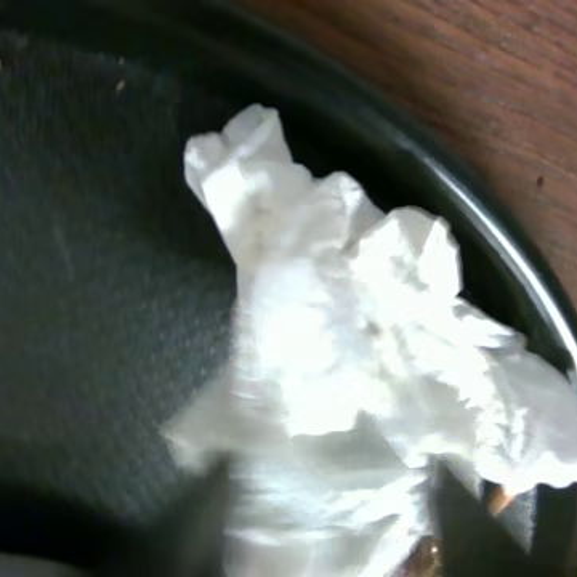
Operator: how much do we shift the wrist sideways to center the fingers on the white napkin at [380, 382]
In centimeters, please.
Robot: right: 1.0 cm
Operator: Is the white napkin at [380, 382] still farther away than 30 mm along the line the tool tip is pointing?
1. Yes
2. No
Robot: 2.
